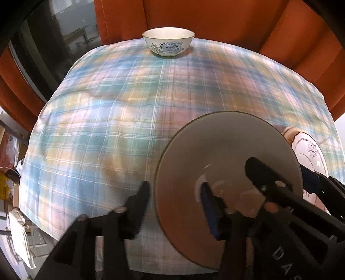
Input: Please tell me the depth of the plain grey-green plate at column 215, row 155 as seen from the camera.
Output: about 0.119 m
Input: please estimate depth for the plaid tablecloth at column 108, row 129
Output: about 0.188 m
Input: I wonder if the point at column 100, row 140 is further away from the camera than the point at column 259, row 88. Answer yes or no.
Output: no
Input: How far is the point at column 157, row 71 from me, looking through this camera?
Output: about 0.250 m
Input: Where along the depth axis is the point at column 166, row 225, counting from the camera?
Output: about 0.079 m
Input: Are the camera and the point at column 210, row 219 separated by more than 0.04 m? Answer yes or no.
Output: yes
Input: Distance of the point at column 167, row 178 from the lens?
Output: about 0.093 m
